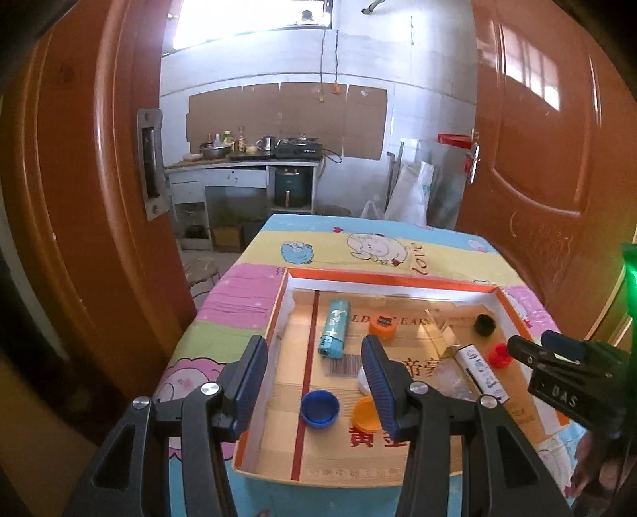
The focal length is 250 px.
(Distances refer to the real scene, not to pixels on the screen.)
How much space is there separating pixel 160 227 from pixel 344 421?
0.237 m

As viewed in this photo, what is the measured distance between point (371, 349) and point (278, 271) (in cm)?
25.8

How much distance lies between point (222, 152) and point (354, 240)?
5.296 ft

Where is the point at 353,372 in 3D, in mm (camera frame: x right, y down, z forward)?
(34, 85, 207)

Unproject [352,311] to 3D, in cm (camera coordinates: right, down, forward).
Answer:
(4.1, 3.8, 27.7)

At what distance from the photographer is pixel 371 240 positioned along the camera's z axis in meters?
0.444

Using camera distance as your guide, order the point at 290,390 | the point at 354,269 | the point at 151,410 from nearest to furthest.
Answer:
1. the point at 151,410
2. the point at 290,390
3. the point at 354,269

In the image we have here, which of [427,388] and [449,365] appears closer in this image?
[427,388]

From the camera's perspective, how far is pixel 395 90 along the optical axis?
151.9 cm

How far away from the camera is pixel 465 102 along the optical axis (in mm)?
1463

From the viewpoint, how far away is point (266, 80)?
1540mm

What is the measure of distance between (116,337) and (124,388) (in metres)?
0.056

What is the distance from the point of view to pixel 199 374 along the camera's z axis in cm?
19.3

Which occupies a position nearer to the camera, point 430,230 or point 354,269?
point 354,269

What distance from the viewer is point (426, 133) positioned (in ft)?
5.590

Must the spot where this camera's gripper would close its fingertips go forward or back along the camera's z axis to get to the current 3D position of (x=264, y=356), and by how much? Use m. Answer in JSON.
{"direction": "back", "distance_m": 0.022}

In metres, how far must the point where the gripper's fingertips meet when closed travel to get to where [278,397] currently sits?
0.090

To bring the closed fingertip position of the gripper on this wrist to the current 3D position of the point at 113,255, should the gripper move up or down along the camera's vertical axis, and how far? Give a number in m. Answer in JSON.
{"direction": "up", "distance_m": 0.052}

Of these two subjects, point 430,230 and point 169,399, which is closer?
point 169,399

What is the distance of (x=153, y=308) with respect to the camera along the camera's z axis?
0.195m

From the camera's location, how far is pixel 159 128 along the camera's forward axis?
0.522 ft

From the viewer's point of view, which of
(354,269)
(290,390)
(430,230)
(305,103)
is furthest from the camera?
(305,103)

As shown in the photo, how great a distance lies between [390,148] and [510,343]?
209.3cm

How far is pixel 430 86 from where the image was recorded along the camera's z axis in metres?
1.445

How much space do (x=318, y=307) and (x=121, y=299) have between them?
207 millimetres

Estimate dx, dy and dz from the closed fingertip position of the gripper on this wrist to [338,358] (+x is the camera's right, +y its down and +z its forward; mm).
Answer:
(21, 41, 89)

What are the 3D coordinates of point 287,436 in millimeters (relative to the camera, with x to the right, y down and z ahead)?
(-22, 121, 157)
